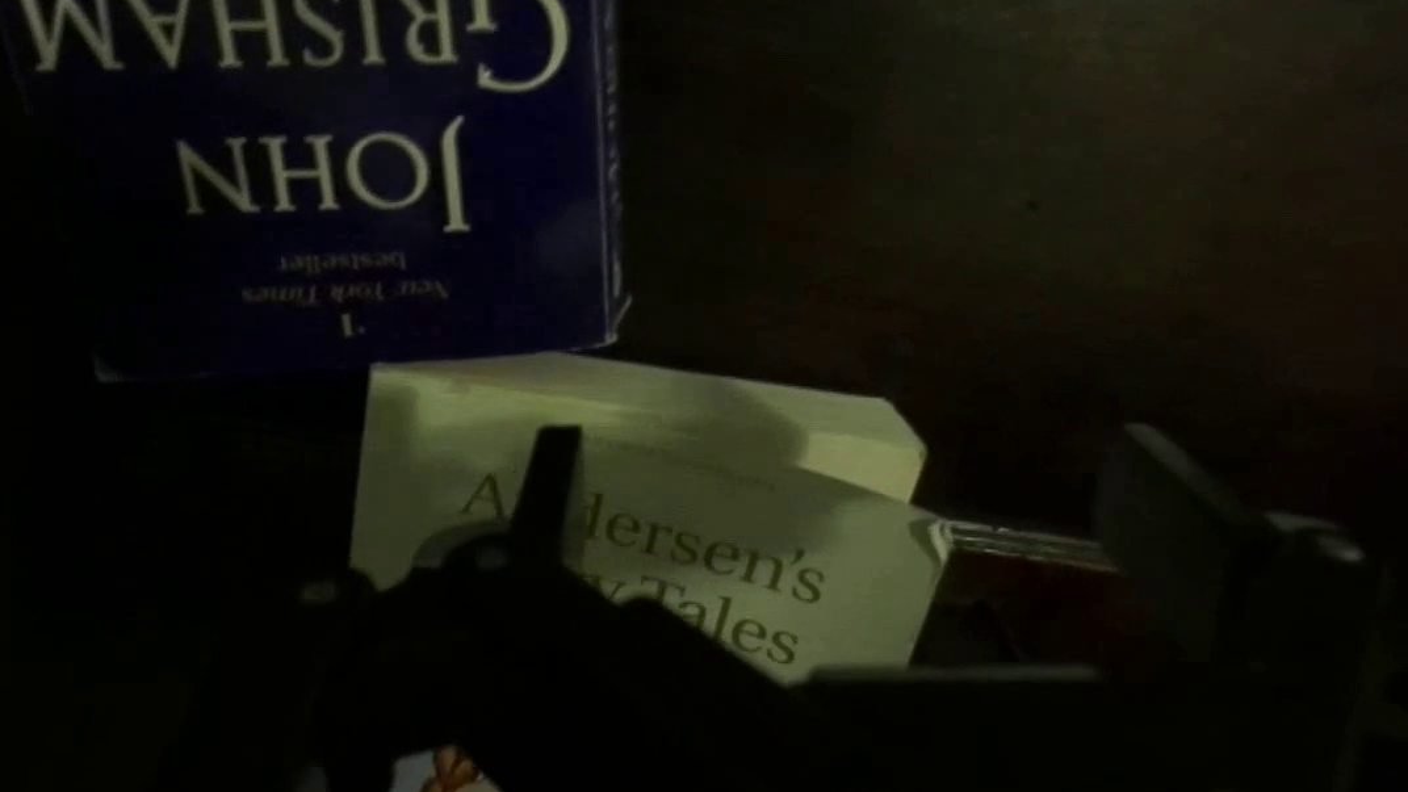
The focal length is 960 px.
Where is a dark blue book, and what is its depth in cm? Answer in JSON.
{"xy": [347, 128], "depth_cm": 18.2}
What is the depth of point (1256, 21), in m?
0.22
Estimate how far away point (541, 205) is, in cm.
19.4
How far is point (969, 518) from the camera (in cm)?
26.7
